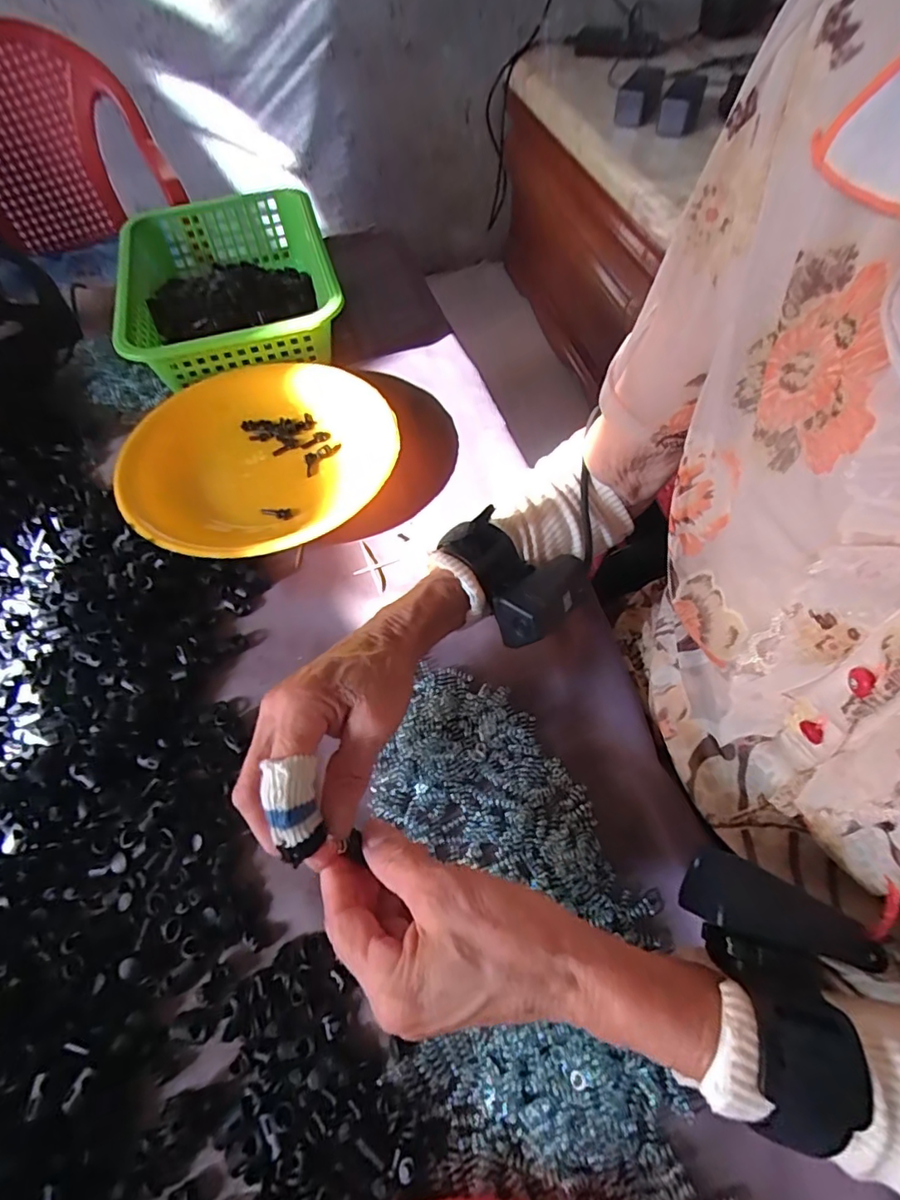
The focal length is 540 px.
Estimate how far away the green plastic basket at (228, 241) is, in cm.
61.2
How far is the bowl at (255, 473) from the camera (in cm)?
50.2
